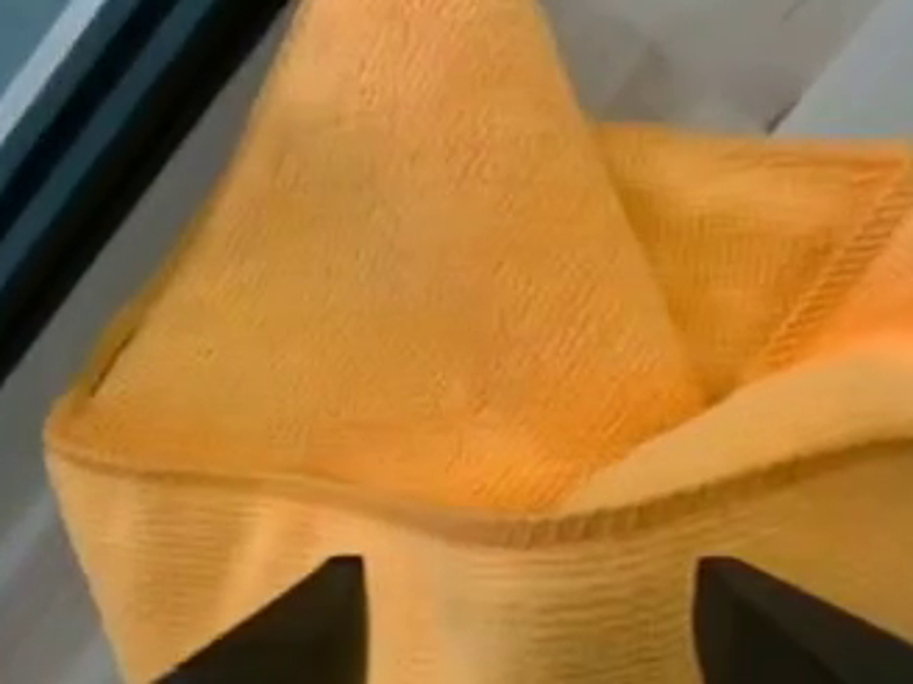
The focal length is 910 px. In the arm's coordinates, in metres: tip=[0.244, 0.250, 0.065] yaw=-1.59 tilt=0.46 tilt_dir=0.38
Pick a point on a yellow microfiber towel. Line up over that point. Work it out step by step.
Yellow microfiber towel: pixel (535, 354)
Where the gripper would land: (542, 589)
Offset right in the image ≈ -0.005 m
Offset up in the image ≈ 0.038 m
Image right, in the arm's axes = (cos(yaw), sin(yaw)) = (cos(-1.59), sin(-1.59)) = (-0.019, -1.000)
Image up, in the arm's axes = (-sin(yaw), cos(yaw)) = (1.000, -0.019)
Move = offset right × image right + offset up × image up = -0.005 × (-0.019, -1.000) + 0.038 × (1.000, -0.019) = (0.038, 0.004) m
Goal = tip + move = (0.244, 0.250) + (0.038, 0.004) = (0.282, 0.254) m
Length of the move = √(0.038² + 0.004²) = 0.038 m
Lined up before moving (within 0.02 m)? 0.038 ≥ 0.02, so no
